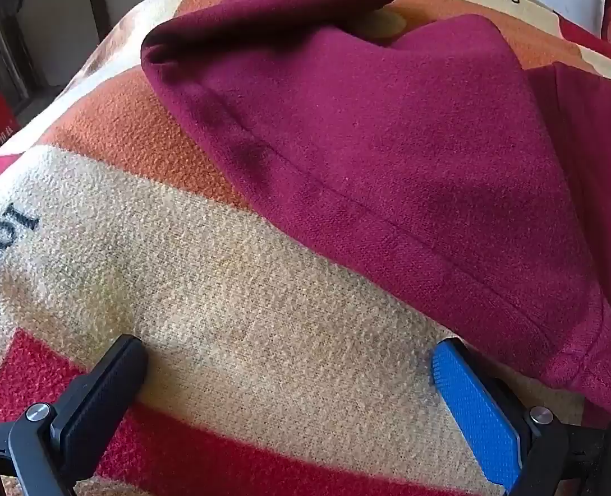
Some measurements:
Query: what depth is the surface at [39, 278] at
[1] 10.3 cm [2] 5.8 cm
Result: 1
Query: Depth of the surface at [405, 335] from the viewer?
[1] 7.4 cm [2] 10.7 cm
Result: 2
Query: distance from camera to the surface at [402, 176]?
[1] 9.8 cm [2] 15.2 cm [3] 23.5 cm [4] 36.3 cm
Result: 1
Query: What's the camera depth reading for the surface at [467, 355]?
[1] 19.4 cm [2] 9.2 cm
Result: 2
